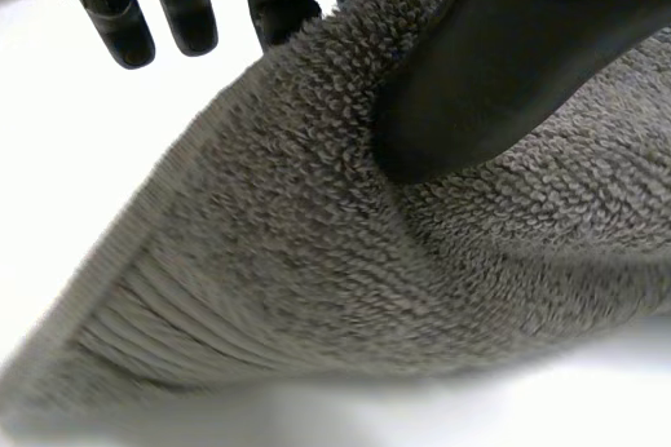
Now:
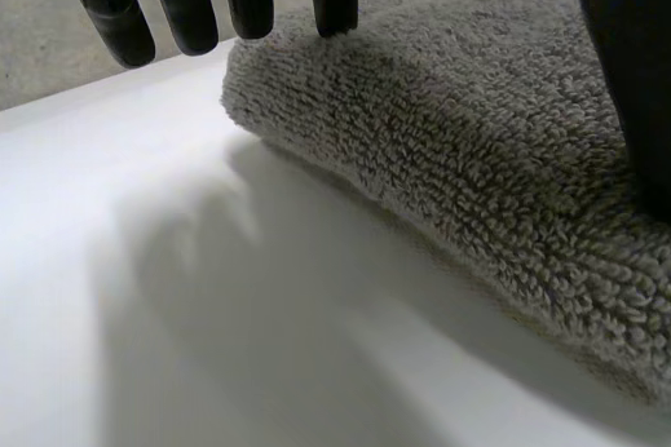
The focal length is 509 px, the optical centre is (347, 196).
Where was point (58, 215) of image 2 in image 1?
[97, 109]
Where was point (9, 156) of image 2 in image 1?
[19, 59]
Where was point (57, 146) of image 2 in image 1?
[62, 48]
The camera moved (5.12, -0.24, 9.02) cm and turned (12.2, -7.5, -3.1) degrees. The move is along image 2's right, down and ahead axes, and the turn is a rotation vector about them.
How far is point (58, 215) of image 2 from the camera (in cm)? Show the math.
Same point in image 1: (97, 109)
Lens distortion: small
Corrected for the turn = (97, 109) rotated by (-12.2, 7.5, 3.1) degrees = (180, 209)
Disparity in x = 180 - 58 = 122 px
Pixels from centre = 180 - 347 = -167 px
Depth = (focal length × move right - pixels from centre × move ahead) / disparity = (509 × 5.12 - (-167) × 9.02) / 122 = (2606.08 - (-1506.34)) / 122 = 4112.42 / 122 = 33.7 cm
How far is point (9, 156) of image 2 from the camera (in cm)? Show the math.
Same point in image 1: (19, 59)
Lens distortion: small
Corrected for the turn = (19, 59) rotated by (-12.2, 7.5, 3.1) degrees = (120, 162)
Disparity in x = 120 - 9 = 111 px
Pixels from centre = 120 - 347 = -227 px
Depth = (focal length × move right - pixels from centre × move ahead) / disparity = (509 × 5.12 - (-227) × 9.02) / 111 = (2606.08 - (-2047.54)) / 111 = 4653.62 / 111 = 41.9 cm
